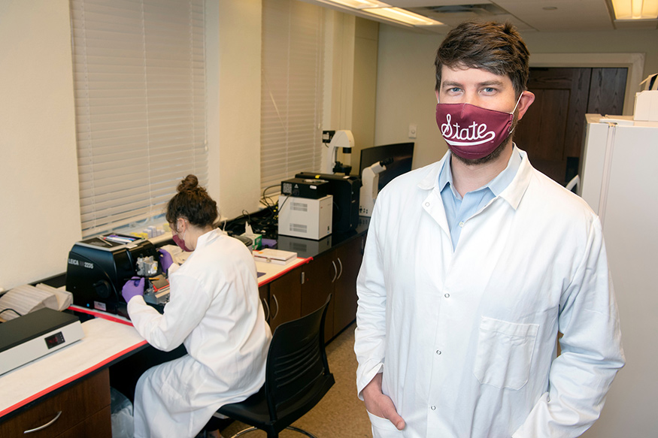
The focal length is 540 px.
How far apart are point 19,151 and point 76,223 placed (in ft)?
1.50

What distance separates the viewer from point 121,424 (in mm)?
2258

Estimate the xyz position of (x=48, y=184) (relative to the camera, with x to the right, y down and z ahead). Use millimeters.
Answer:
(-1296, -160, 2477)

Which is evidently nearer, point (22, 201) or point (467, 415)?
point (467, 415)

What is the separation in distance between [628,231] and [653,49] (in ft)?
10.5

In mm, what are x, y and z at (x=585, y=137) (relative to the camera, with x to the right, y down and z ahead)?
(1218, -389, 2545)

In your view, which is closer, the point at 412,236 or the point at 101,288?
the point at 412,236

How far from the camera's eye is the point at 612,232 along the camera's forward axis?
6.73ft

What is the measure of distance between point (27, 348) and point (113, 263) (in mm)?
513

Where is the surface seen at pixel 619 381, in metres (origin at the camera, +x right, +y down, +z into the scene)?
(1.19, 0.67, 2.20)

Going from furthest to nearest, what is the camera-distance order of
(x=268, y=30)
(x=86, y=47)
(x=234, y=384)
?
(x=268, y=30) → (x=86, y=47) → (x=234, y=384)

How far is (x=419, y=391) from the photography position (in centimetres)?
131

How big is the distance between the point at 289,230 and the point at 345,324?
0.84 metres

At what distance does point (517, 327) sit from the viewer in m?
1.20

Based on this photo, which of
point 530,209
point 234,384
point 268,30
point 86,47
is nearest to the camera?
point 530,209

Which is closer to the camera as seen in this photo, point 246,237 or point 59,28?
point 59,28

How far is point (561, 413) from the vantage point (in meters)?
1.22

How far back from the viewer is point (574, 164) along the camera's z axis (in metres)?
4.89

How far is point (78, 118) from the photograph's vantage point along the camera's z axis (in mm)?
2713

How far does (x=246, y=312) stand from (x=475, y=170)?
1.25m

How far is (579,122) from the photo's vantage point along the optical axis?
4938mm

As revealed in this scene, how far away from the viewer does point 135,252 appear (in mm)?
2346

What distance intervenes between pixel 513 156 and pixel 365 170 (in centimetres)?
276
